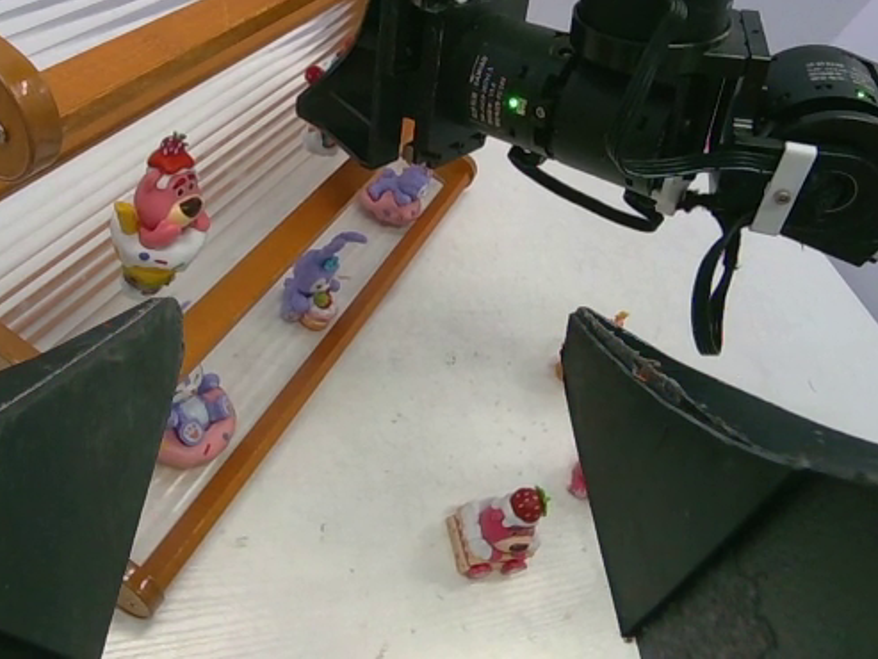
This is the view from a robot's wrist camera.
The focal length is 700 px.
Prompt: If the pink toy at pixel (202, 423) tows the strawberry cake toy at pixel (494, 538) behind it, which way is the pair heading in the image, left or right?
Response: left

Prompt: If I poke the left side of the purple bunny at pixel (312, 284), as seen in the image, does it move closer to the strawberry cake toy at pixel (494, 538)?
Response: yes

